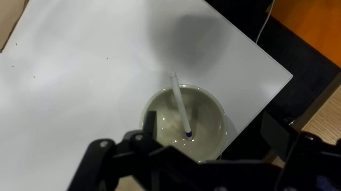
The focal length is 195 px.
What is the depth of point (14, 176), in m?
0.376
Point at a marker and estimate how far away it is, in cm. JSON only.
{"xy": [181, 106], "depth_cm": 30.4}
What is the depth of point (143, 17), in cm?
34.4
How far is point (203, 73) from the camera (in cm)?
34.6
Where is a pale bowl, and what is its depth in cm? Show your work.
Position in the image: (208, 119)
Edge pixels: (149, 100), (226, 138)
Span in the image = sqrt((226 - 149)^2 + (138 - 100)^2) = 86 px
Physical span: about 13.3 cm
Depth = focal length * physical span / span in the image = 195 * 13.3 / 86 = 30.2 cm
